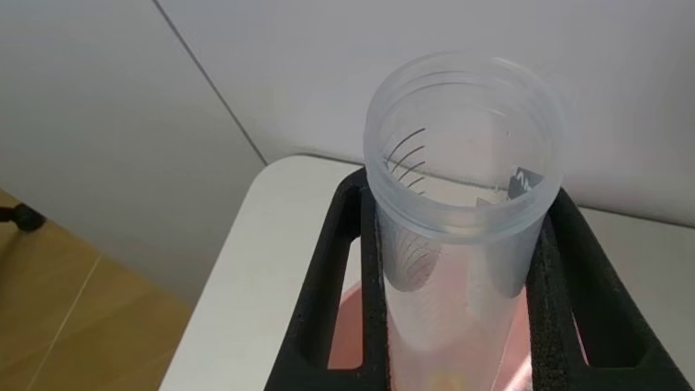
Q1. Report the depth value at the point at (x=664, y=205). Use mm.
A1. ~295 millimetres

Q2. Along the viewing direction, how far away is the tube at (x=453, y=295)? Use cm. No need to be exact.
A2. ~11 centimetres

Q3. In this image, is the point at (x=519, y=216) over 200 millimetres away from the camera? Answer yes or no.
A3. no

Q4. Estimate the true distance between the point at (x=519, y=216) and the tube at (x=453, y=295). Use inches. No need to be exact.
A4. ~1 inch

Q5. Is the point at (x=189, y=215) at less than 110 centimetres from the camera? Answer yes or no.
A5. yes

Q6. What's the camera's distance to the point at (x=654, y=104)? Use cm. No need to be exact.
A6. ~23 centimetres

